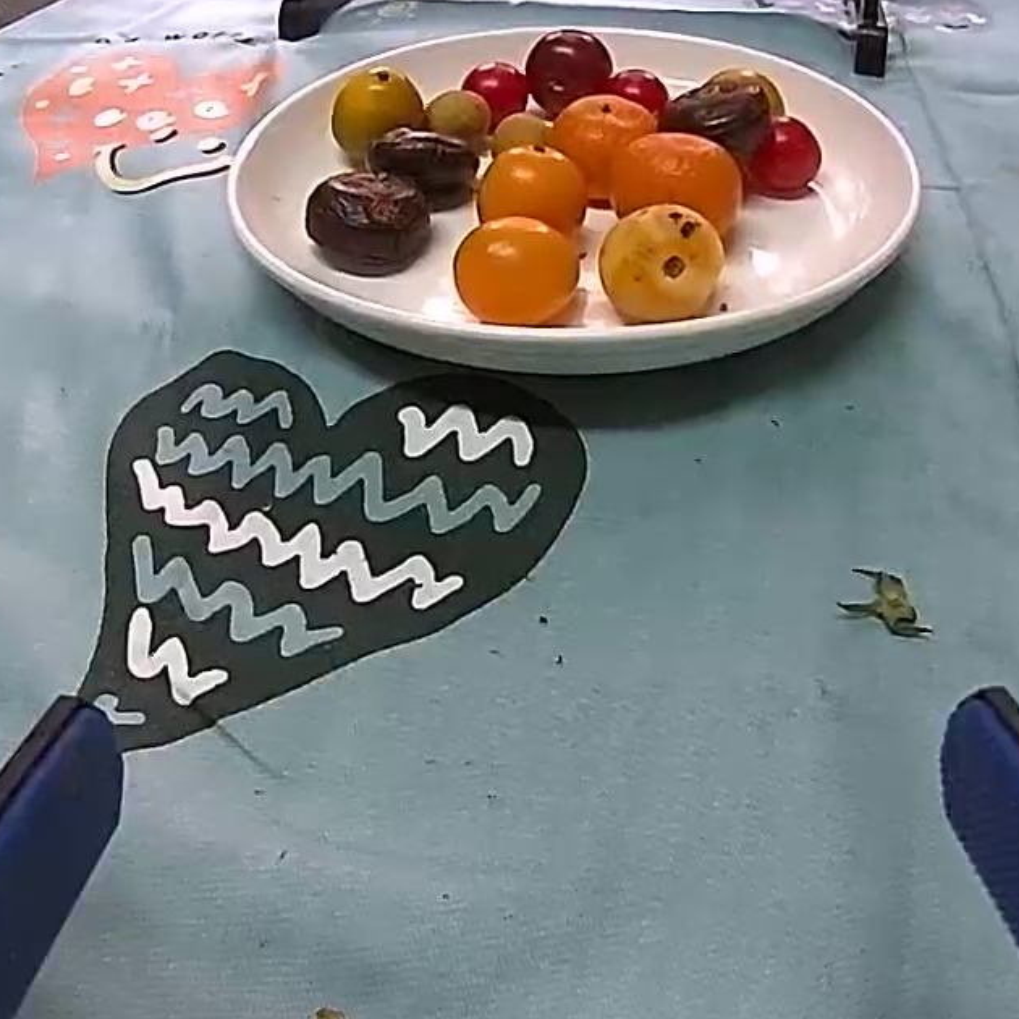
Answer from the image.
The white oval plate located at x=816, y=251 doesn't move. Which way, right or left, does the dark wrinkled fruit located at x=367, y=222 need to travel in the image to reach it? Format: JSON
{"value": "right"}

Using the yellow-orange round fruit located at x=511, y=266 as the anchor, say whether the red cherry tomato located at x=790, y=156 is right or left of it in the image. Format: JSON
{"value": "right"}

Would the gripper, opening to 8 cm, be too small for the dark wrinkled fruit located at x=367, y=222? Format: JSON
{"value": false}

